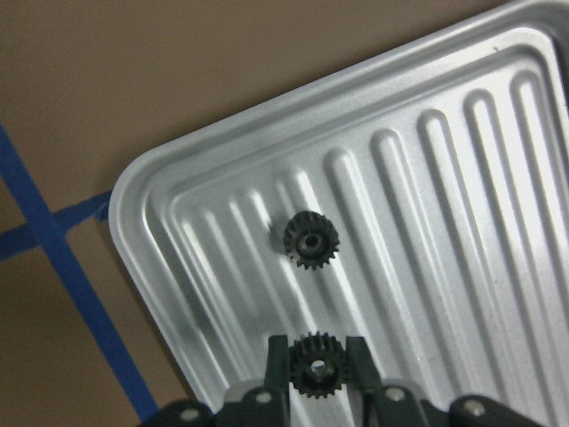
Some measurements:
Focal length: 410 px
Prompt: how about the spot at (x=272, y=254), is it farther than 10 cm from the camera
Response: Yes

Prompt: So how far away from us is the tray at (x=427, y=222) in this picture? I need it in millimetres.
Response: Approximately 172 mm

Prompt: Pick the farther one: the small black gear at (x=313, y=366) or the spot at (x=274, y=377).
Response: The small black gear at (x=313, y=366)

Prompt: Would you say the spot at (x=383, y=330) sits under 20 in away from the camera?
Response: Yes

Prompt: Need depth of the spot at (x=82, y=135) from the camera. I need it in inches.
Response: Approximately 6.1 in

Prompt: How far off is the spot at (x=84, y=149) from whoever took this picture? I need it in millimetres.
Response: Approximately 155 mm

